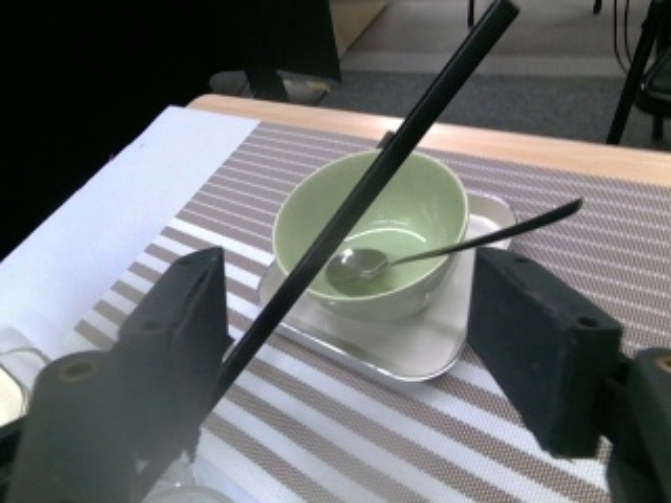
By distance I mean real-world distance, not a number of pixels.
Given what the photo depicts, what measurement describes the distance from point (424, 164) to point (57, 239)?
15.70 inches

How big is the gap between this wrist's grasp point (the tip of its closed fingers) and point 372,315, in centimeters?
15.9

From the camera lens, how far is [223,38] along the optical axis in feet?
5.398

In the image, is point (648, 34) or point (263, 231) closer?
point (263, 231)

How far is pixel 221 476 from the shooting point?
0.889 ft

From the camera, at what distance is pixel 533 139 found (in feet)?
1.341

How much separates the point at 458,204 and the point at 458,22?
6.025ft

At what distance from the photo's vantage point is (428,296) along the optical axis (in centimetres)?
27.2

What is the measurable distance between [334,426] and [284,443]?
32 millimetres

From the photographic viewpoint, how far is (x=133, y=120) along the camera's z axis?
55.32 inches

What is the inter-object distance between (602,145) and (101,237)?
468mm

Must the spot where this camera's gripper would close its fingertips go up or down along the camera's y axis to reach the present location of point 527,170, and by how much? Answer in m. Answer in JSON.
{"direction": "up", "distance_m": 0.069}

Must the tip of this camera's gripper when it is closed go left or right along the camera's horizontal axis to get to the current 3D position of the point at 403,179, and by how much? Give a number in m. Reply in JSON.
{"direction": "right", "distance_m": 0.044}

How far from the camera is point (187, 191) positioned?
0.462m

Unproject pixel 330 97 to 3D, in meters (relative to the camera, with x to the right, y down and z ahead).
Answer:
(-0.022, -0.587, 1.732)

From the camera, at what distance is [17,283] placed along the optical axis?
44.3cm

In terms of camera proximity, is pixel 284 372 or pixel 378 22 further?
pixel 378 22

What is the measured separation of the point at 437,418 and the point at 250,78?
1.630 metres

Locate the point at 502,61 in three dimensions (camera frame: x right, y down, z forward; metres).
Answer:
(0.569, -0.652, 1.589)

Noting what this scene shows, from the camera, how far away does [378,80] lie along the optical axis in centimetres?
172.1

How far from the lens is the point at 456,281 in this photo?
0.311m

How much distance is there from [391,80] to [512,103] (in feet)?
1.521

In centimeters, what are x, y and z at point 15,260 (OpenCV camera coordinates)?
(-34.6, 1.0, 47.0)

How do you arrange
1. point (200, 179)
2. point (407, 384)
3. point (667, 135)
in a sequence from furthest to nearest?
point (667, 135), point (200, 179), point (407, 384)

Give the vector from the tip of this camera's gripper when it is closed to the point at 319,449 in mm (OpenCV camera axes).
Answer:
(-12, 110, 155)

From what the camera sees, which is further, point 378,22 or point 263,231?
point 378,22

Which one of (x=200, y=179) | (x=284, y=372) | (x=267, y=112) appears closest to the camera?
(x=284, y=372)
